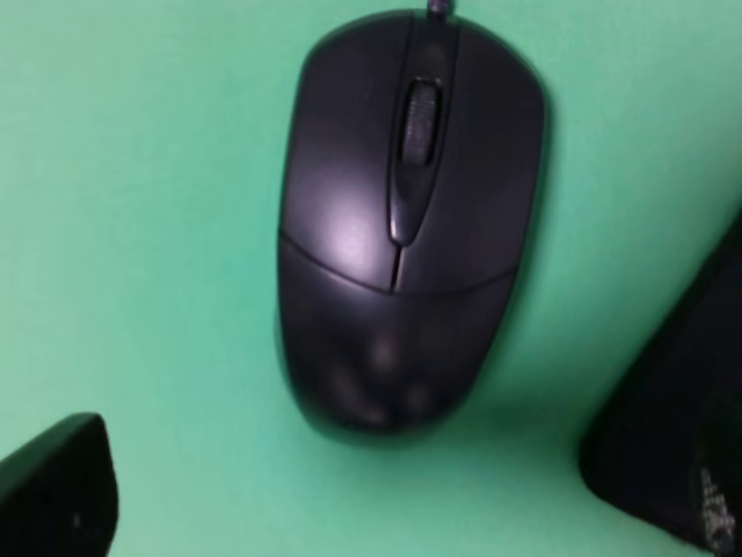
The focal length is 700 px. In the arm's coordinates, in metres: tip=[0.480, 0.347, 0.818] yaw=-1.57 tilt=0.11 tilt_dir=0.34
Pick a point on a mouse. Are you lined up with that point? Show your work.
Mouse: at (406, 222)
Going straight down, the gripper lands at: (397, 366)
Gap right in the picture: about 0.002 m
Gap up in the picture: about 0.033 m
Picture right, in the arm's axes = (cos(yaw), sin(yaw)) = (cos(-1.57), sin(-1.57)) = (0.001, -1.000)
Picture up, in the arm's axes = (-sin(yaw), cos(yaw)) = (1.000, 0.001)
Move = gap right * picture right + gap up * picture up = 0.002 * (0.001, -1.000) + 0.033 * (1.000, 0.001) = (0.033, -0.002) m
Goal = tip + move = (0.480, 0.347) + (0.033, -0.002) = (0.513, 0.345) m
Distance to move = sqrt(0.033^2 + (-0.002)^2) = 0.033 m
Lined up (within 0.02 m)? 0.033 >= 0.02, so no
